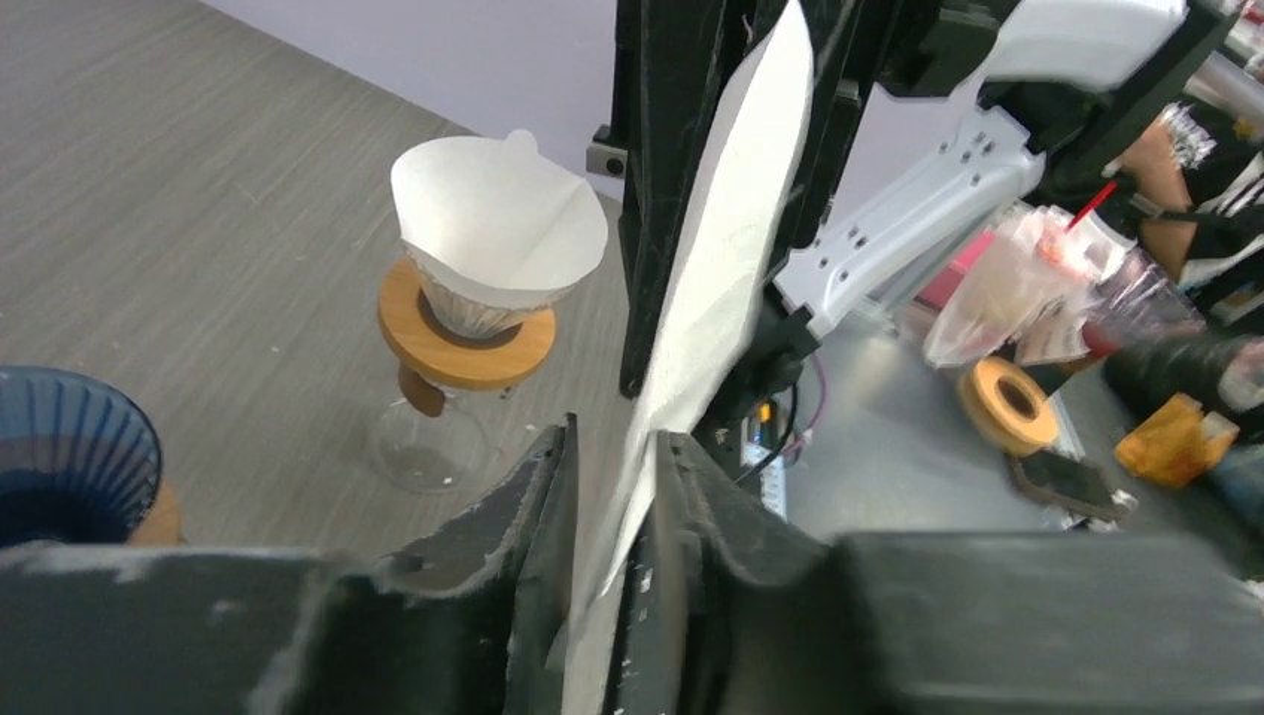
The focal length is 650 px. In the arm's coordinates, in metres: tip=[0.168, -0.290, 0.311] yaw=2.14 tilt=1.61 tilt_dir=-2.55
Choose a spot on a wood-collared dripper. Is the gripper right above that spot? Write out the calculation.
Wood-collared dripper: at (464, 347)
Where the gripper would land: below the picture
Gap right in the picture ≈ -0.032 m
Gap up in the picture ≈ 0.154 m
Picture right, in the arm's axes = (cos(yaw), sin(yaw)) = (cos(2.14), sin(2.14)) = (-0.539, 0.842)
Picture up, in the arm's axes = (-sin(yaw), cos(yaw)) = (-0.842, -0.539)
Move = gap right * picture right + gap up * picture up = -0.032 * (-0.539, 0.842) + 0.154 * (-0.842, -0.539) = (-0.112, -0.110) m
New position = tip + move = (0.168, -0.290) + (-0.112, -0.110) = (0.056, -0.400) m
Length of the move = sqrt((-0.112)^2 + (-0.110)^2) = 0.157 m
Lined up (within 0.02 m)? 0.157 >= 0.02, so no
